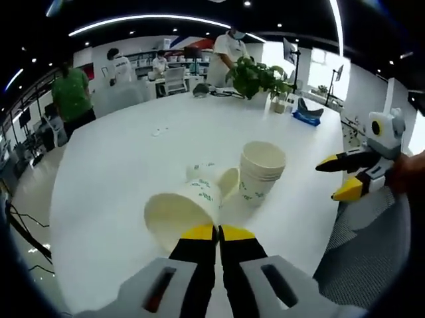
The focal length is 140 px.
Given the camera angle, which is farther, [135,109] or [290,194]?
[135,109]

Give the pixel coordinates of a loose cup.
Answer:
[182,212]

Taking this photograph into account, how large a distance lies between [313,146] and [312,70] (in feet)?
14.03

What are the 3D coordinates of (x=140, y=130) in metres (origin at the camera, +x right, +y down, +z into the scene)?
(-0.310, -0.116, 0.505)

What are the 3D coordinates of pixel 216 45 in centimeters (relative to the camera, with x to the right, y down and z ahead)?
(-0.1, -115.7, 108.7)

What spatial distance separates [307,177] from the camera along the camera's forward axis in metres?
0.32

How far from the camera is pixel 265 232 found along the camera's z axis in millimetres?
212

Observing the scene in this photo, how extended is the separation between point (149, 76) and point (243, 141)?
12.036ft

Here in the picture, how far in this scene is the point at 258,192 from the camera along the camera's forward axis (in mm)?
226

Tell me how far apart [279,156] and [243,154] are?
67mm

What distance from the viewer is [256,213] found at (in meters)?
0.25

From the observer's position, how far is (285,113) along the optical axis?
0.73m

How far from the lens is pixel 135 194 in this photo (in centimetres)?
26.5

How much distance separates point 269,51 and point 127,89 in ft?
15.70

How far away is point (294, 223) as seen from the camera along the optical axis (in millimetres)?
221

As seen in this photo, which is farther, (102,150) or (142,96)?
(142,96)

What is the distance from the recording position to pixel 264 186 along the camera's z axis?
0.702 feet

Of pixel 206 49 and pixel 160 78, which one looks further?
pixel 206 49
